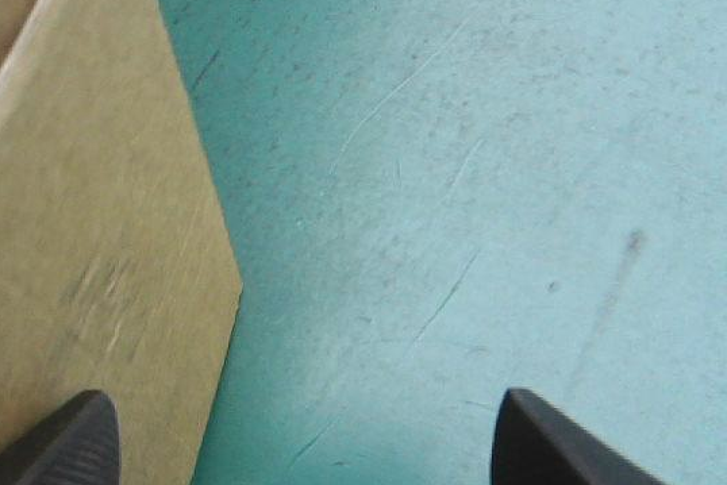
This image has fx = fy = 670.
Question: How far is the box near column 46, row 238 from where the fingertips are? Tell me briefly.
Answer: Approximately 5.6 cm.

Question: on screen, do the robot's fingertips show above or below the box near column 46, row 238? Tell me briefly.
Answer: In the picture, the robot's fingertips are below the box near column 46, row 238.

